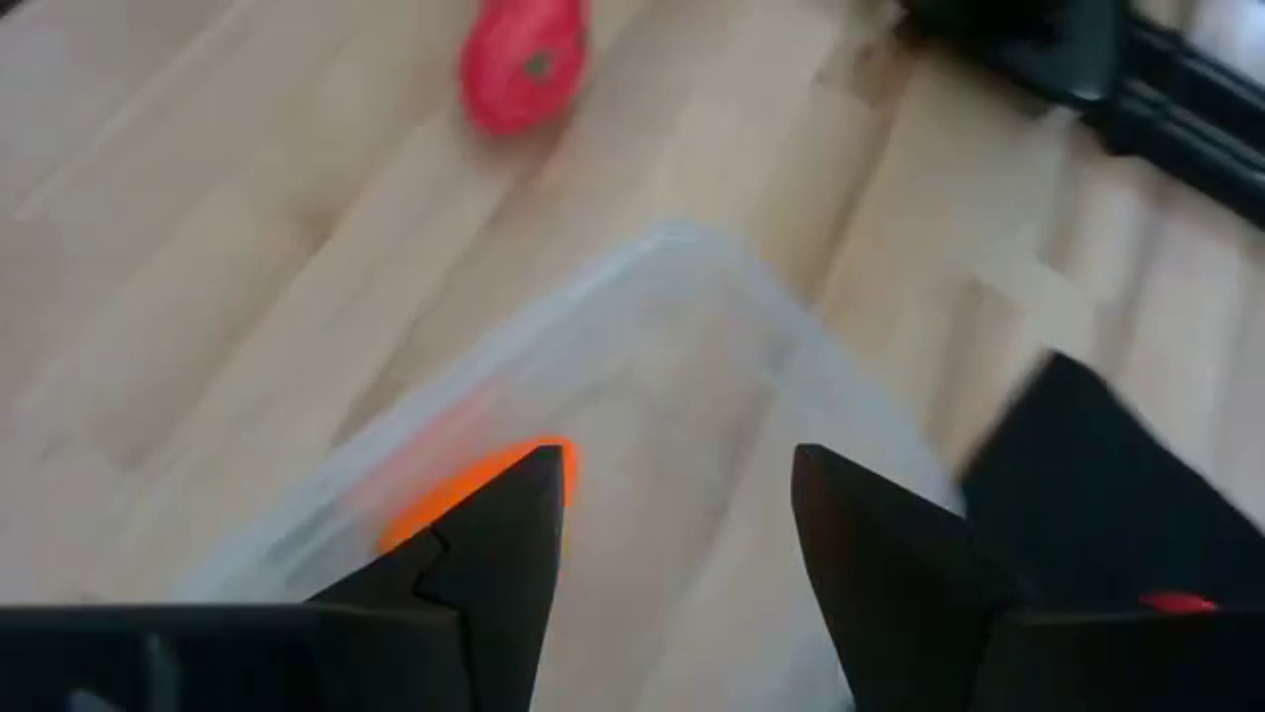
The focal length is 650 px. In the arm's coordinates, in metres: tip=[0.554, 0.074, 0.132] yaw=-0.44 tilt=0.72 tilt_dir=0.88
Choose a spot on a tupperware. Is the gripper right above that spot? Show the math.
Tupperware: pixel (653, 376)
Going straight down, the gripper lands at: (581, 530)
Gap right in the picture ≈ 0.026 m
Gap up in the picture ≈ 0.060 m
Picture right, in the arm's axes = (cos(yaw), sin(yaw)) = (cos(-0.44), sin(-0.44)) = (0.905, -0.426)
Picture up, in the arm's axes = (-sin(yaw), cos(yaw)) = (0.426, 0.905)
Move = gap right × picture right + gap up × picture up = 0.026 × (0.905, -0.426) + 0.060 × (0.426, 0.905) = (0.049, 0.043) m
Target = tip + move = (0.554, 0.074) + (0.049, 0.043) = (0.603, 0.117) m
Distance to move = √(0.049² + 0.043²) = 0.065 m
Lined up (within 0.02 m)? 0.065 ≥ 0.02, so no
